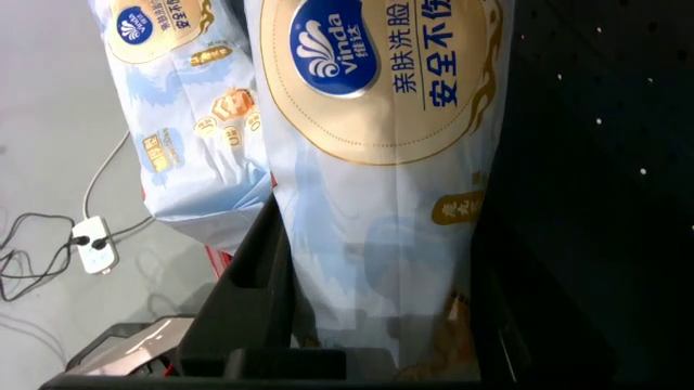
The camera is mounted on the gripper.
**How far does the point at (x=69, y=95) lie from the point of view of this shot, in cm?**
120.9 centimeters from the camera.

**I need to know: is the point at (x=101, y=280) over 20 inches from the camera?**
yes

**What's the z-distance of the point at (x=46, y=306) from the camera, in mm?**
Around 1087 millimeters.

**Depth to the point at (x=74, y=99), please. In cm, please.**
Roughly 120.8 centimeters.

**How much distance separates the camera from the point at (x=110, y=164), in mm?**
Somewhere near 1186 millimeters.

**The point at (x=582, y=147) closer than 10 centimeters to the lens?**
no

